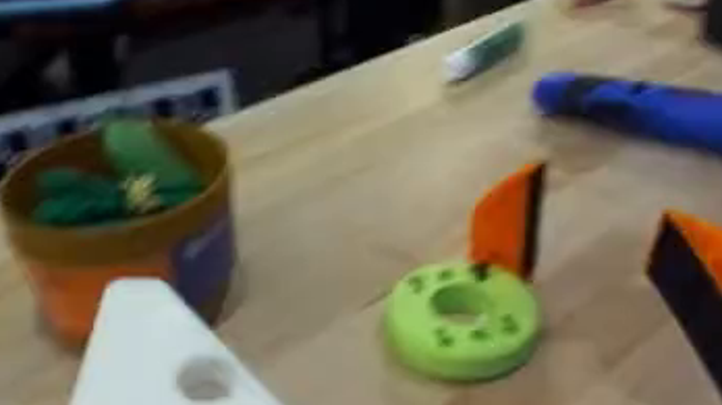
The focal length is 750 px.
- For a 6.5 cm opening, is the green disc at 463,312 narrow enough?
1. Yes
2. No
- 2
